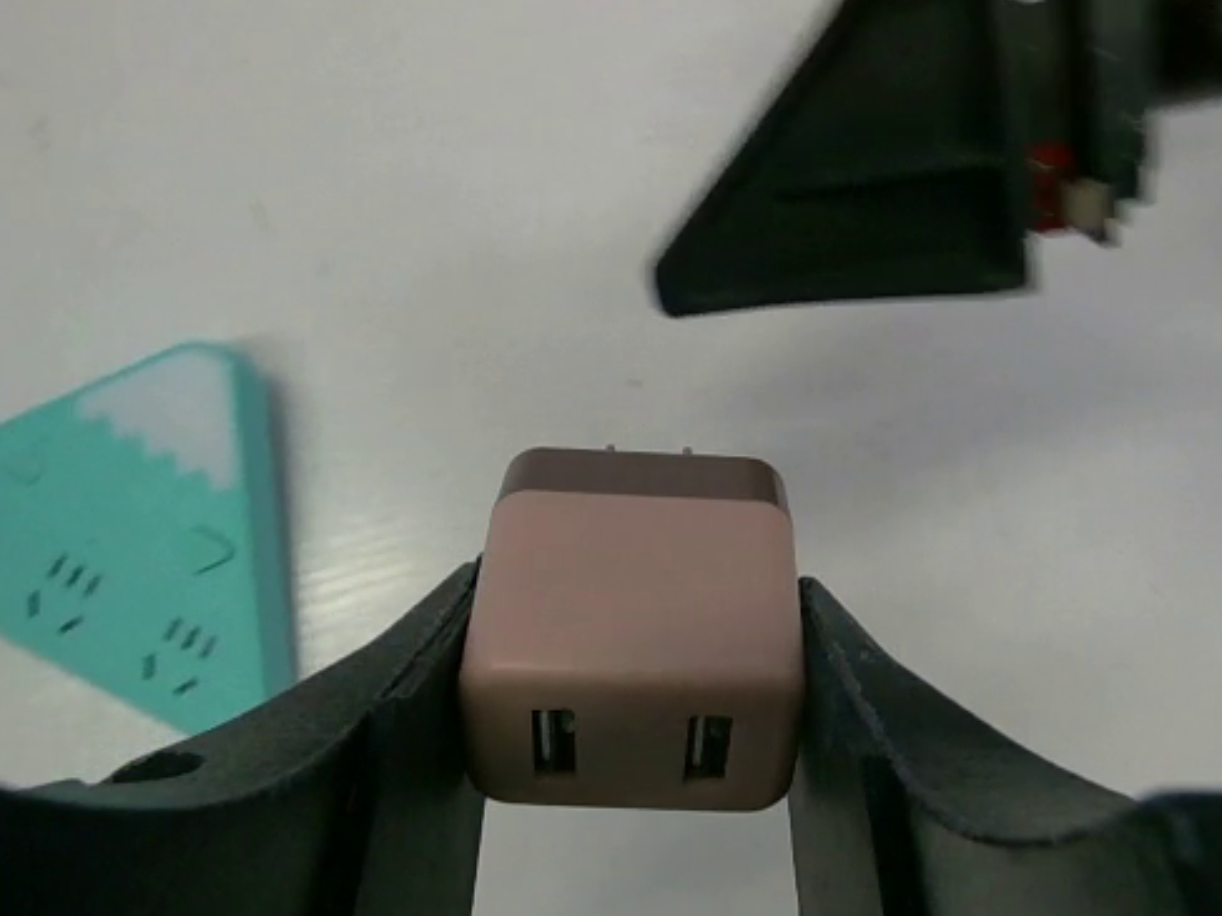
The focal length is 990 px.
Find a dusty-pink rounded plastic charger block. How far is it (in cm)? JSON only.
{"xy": [636, 648], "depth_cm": 11.2}
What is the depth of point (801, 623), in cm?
12.1
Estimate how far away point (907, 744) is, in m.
0.083
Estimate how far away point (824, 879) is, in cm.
10.2
